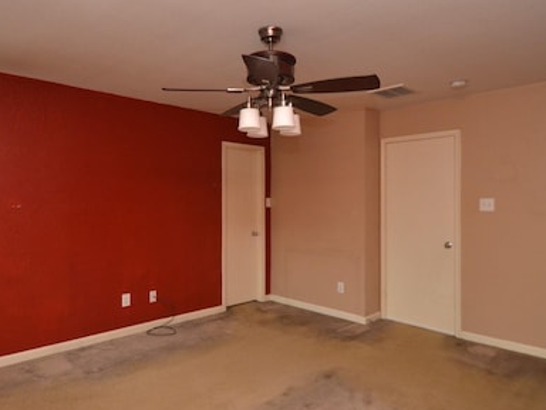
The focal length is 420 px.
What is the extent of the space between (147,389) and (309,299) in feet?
8.56

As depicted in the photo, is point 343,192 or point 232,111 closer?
point 232,111

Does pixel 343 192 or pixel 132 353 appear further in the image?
pixel 343 192

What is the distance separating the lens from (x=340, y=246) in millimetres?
5027

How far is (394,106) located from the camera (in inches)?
183

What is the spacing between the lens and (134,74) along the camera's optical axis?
348 cm

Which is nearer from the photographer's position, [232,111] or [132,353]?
[232,111]

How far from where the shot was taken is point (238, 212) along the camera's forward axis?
215 inches

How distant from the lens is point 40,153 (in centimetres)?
365

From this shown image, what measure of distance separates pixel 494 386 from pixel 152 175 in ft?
11.9

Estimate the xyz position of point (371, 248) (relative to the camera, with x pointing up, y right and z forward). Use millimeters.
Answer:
(-492, 1134, 4897)

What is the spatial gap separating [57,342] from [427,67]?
3.99 meters

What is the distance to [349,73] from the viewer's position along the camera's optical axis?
338 centimetres

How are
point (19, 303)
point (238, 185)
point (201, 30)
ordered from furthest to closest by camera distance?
point (238, 185), point (19, 303), point (201, 30)

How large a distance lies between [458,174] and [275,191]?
234 centimetres

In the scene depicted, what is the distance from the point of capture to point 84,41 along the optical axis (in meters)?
2.74

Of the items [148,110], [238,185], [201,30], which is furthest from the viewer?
[238,185]

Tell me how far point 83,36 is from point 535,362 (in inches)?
174

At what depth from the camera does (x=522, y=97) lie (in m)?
3.89

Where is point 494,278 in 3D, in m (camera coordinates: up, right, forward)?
(-0.70, 2.14, 4.16)

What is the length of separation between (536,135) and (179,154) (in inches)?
140

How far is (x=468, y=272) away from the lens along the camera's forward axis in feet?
14.2

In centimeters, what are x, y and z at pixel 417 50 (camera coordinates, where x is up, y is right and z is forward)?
(109, 101, 293)
